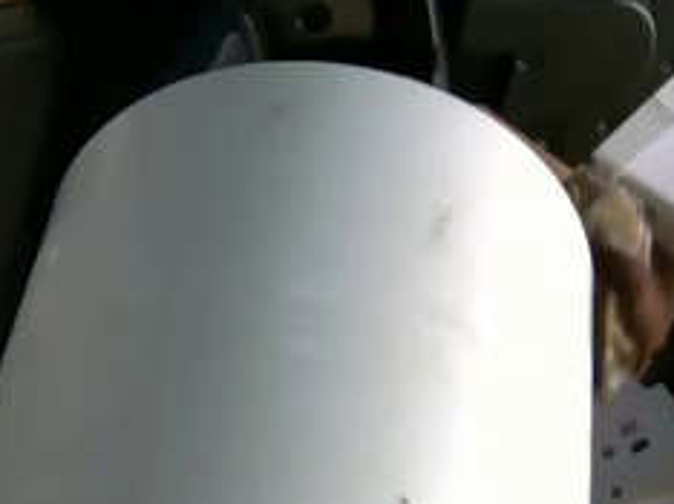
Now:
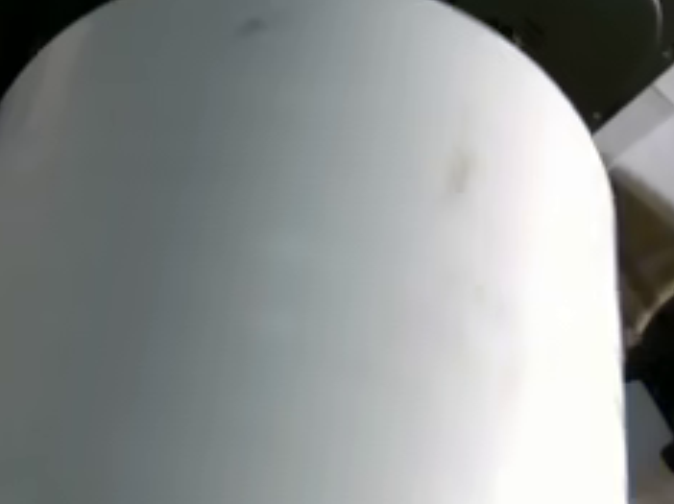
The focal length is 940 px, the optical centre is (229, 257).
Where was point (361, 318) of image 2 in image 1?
moved
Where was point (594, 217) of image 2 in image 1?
moved
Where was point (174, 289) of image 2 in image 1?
moved
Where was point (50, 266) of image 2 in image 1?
moved
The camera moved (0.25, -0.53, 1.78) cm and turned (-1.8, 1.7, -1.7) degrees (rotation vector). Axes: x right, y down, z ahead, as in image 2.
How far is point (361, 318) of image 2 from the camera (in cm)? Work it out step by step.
In image 1: it moved, so can't triangulate
Depth by eye ≈ 6.9 cm
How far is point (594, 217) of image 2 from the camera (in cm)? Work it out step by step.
In image 1: it moved, so can't triangulate
Depth by eye ≈ 9.4 cm
